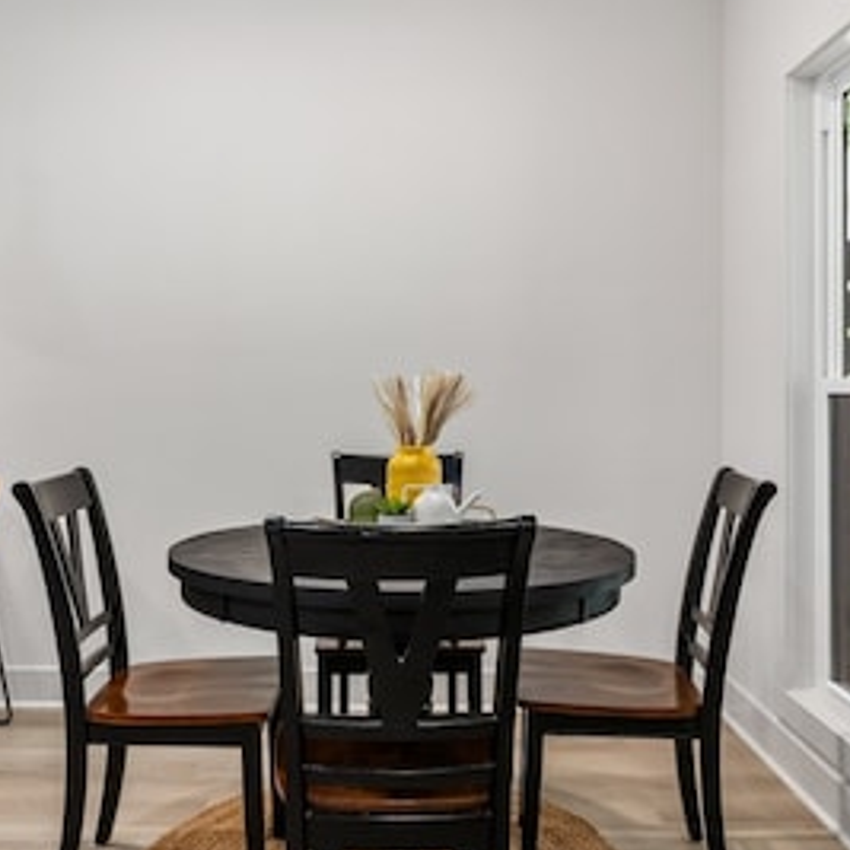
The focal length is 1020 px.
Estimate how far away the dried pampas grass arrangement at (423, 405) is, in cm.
225.6
